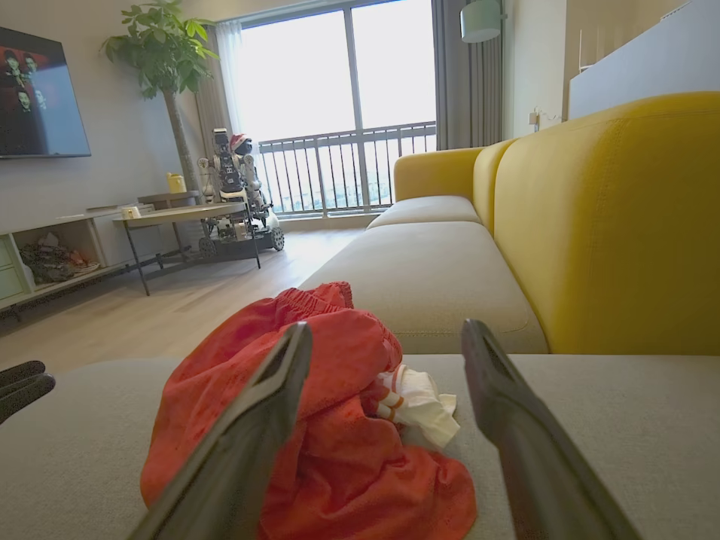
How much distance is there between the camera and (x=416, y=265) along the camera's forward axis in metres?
0.98

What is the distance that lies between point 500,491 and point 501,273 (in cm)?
66.1

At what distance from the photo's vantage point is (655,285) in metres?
0.46

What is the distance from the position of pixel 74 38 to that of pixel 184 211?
1.47m

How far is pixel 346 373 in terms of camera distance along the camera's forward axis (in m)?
0.23

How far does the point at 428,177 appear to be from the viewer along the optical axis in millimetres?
2585

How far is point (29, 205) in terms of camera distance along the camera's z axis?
2.27 metres

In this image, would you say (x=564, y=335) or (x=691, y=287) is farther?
(x=564, y=335)

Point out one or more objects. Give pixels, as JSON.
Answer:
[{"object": "garment", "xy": [364, 465]}, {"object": "white cloth", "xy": [417, 406]}]

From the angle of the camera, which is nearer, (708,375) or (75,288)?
(708,375)

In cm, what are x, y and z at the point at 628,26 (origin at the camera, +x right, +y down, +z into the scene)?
(100.4, -91.2, 131.3)

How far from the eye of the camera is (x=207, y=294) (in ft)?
7.17

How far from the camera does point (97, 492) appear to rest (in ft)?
1.06

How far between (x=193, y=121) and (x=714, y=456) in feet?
13.20

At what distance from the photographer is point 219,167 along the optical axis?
2.85 m

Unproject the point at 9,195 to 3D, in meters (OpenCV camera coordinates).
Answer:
(-1.987, -0.424, 2.161)

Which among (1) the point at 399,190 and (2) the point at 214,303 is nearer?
(2) the point at 214,303

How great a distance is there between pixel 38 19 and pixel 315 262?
227.5 cm
